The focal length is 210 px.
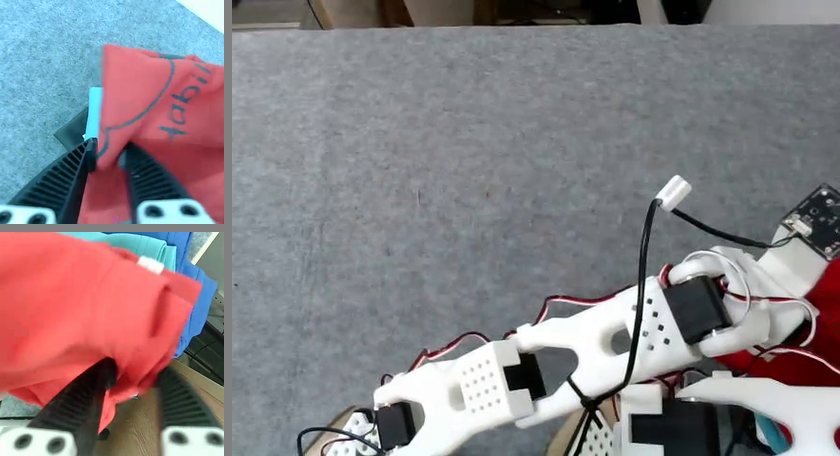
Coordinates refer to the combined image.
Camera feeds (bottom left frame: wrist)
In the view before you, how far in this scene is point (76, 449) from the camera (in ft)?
0.252

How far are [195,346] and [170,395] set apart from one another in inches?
47.66

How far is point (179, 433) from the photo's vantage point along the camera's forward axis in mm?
75

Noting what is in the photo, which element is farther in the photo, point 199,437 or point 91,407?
point 91,407

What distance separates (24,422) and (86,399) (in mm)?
193

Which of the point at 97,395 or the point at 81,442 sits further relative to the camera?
the point at 97,395

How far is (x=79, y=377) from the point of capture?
110mm

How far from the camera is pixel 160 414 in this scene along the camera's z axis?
88mm

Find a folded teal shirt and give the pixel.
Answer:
(152, 245)

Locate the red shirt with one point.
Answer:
(61, 302)

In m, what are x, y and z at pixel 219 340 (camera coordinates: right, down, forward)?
(0.633, -0.023, 1.223)

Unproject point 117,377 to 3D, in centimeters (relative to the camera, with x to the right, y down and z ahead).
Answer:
(0.3, 2.1, 13.3)

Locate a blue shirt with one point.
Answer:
[196, 302]

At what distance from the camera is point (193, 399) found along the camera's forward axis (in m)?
0.095

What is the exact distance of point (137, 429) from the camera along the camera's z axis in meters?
0.319

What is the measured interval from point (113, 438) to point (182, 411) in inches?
11.40

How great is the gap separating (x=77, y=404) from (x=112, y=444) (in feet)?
0.916

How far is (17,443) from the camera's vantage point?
0.246 feet

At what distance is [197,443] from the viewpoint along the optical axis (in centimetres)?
7.1

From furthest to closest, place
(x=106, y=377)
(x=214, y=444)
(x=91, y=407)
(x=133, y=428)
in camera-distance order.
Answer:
(x=133, y=428) > (x=106, y=377) > (x=91, y=407) > (x=214, y=444)
